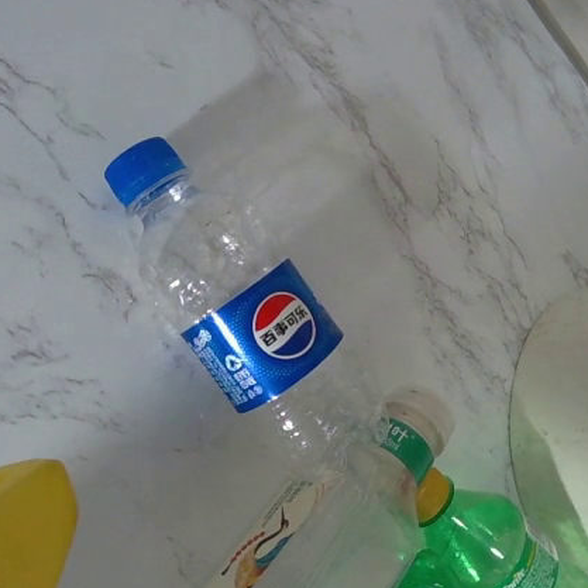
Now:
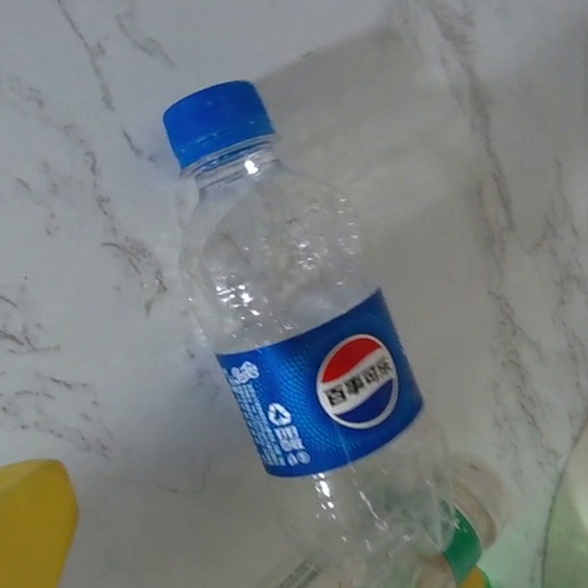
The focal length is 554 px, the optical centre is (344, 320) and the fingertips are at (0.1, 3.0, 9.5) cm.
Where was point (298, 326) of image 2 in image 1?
[229, 295]
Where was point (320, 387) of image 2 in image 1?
[256, 334]
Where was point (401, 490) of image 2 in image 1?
[336, 400]
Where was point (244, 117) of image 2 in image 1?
[161, 162]
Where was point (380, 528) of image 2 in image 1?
[327, 431]
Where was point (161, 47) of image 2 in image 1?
[93, 128]
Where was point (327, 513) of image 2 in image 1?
[286, 429]
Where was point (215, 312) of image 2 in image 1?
[173, 304]
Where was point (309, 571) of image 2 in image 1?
[294, 489]
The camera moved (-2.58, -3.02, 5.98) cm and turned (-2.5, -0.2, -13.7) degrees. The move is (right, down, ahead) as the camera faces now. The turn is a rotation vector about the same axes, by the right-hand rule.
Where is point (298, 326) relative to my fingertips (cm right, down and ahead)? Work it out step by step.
Match in image 1: (229, 295)
Lens distortion: small
With the camera's turn undone = (229, 295) rotated by (2.5, 0.2, 13.7) degrees = (243, 245)
Shift in y = 245 - 326 = -81 px
Pixels from centre = 245 - 320 = -75 px
Depth = (focal length * move down - pixels from centre * move ahead) / shift = (554 * (-3.02) - (-75) * 5.98) / (-81) = (-1673.08 - (-448.5)) / (-81) = -1224.58 / (-81) = 15.1 cm
Right of the camera = (x - centre x) * depth / focal length = (298 - 344) * 15.1 / 554 = -1.3 cm
Down from the camera = (y - centre y) * depth / focal length = (326 - 320) * 15.1 / 554 = 0.2 cm
Offset = (right, down, depth) - fingertips = (-1.3, 0.2, 15.1) - (0.1, 3.0, 9.5) = (-1.4, -2.8, 5.6) cm
Between the fingers? no
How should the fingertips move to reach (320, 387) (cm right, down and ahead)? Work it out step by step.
Match in image 1: (256, 334)
Lens distortion: small
With the camera's turn undone = (256, 334) rotated by (2.5, 0.2, 13.7) degrees = (260, 289)
Shift in y = 289 - 387 = -98 px
Pixels from centre = 289 - 320 = -31 px
Depth = (focal length * move down - pixels from centre * move ahead) / shift = (554 * (-3.02) - (-31) * 5.98) / (-98) = (-1673.08 - (-185.38)) / (-98) = -1487.7 / (-98) = 15.2 cm
Right of the camera = (x - centre x) * depth / focal length = (320 - 344) * 15.2 / 554 = -0.7 cm
Down from the camera = (y - centre y) * depth / focal length = (387 - 320) * 15.2 / 554 = 1.8 cm
Offset = (right, down, depth) - fingertips = (-0.7, 1.8, 15.2) - (0.1, 3.0, 9.5) = (-0.8, -1.2, 5.7) cm
Between the fingers? no
